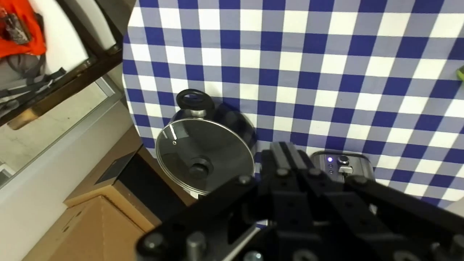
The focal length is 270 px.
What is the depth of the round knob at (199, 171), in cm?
71.1
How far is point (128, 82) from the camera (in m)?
0.704
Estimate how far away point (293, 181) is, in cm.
12.3
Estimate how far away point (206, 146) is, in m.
0.655
